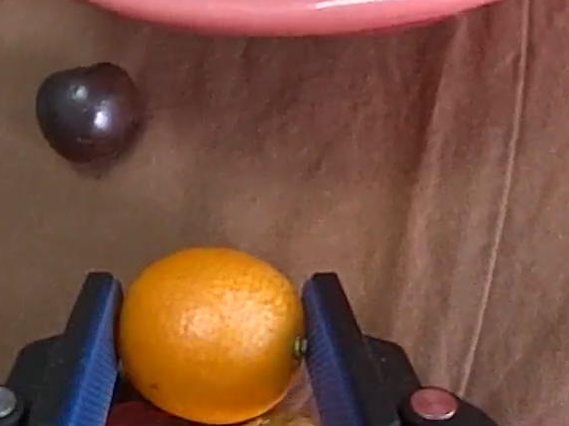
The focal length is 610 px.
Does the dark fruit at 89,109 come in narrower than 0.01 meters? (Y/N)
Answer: N
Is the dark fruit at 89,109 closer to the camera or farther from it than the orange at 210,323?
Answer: farther
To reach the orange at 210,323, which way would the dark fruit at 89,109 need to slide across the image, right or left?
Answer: right
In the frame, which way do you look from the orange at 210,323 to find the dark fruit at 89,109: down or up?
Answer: up
